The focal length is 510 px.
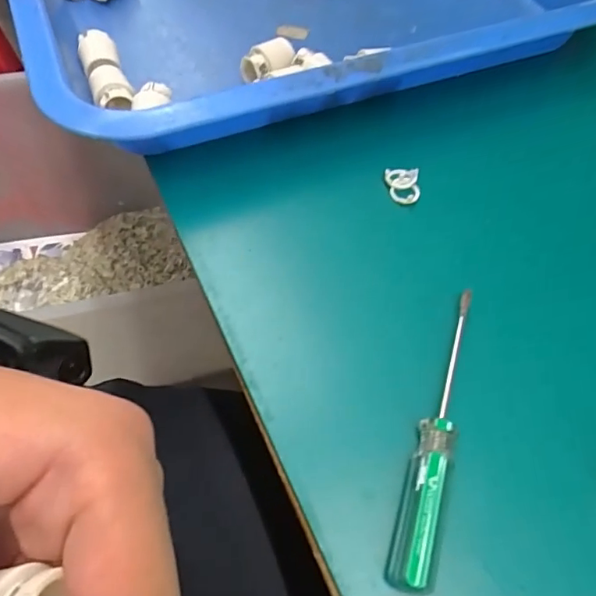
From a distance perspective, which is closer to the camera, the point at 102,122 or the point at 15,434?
the point at 15,434

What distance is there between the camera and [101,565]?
95 mm

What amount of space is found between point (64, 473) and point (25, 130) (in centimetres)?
99.5

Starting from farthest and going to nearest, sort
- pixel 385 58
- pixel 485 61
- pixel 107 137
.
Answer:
pixel 485 61, pixel 385 58, pixel 107 137

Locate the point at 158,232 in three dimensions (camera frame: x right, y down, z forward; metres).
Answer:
(-0.280, -0.133, 1.029)

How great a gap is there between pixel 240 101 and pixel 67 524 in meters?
0.185

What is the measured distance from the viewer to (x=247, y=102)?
230mm

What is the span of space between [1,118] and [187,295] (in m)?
0.554

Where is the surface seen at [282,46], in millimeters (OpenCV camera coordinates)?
(-8, -135, 274)

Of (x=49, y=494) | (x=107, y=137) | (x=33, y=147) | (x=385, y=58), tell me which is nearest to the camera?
(x=49, y=494)

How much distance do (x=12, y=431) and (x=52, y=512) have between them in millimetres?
18

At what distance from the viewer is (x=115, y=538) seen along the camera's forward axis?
9.8 cm

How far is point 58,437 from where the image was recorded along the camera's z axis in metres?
0.104

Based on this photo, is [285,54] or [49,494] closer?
[49,494]

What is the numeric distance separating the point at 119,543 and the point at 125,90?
0.227m

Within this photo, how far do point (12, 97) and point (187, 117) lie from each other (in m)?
0.813

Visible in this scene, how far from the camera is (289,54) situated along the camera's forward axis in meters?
0.275

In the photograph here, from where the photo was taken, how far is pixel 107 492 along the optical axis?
101mm

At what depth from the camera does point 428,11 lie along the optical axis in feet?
1.214

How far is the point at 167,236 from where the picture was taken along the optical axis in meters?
1.011

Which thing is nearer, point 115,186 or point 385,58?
point 385,58

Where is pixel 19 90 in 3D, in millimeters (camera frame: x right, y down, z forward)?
(-465, -347, 854)

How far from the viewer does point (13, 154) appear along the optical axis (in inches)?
37.74
